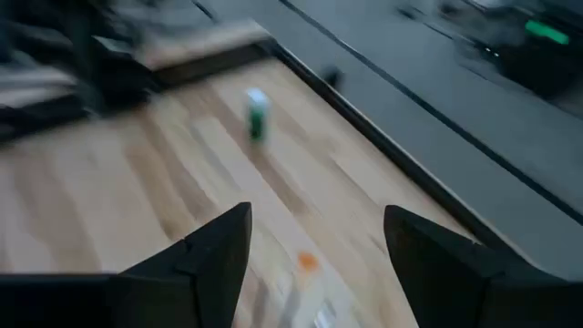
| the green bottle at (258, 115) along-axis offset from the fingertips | 0.40 meters |
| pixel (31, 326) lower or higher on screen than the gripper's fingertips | lower |
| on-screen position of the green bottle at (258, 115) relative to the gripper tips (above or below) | above |
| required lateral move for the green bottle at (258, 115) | left |
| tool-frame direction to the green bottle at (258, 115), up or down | down |
